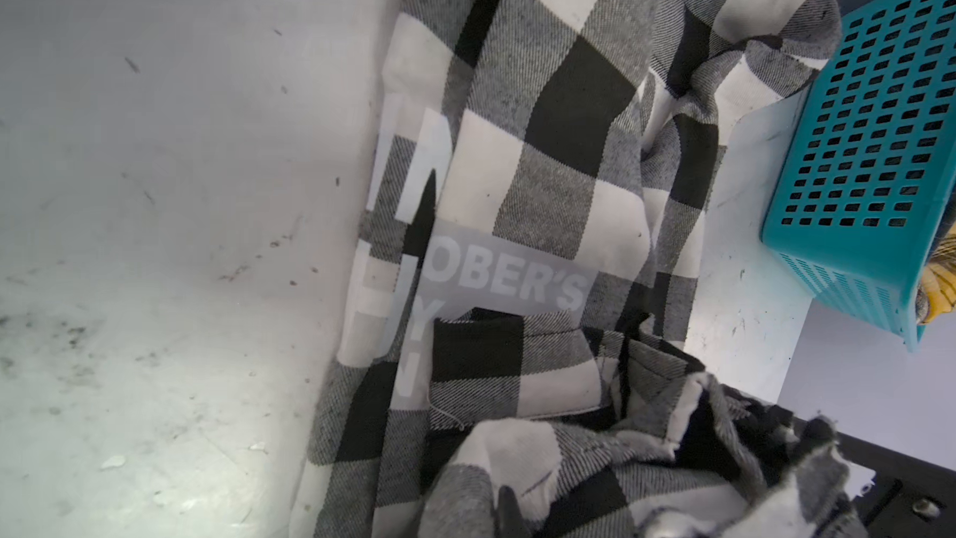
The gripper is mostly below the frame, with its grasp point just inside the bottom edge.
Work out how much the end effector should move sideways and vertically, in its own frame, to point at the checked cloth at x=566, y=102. right by 0.029 m; up by 0.090 m
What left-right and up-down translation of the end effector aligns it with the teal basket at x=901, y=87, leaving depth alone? right by 0.307 m; up by 0.103 m
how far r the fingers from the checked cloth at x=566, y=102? 0.131 m
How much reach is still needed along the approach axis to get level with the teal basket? 0.241 m
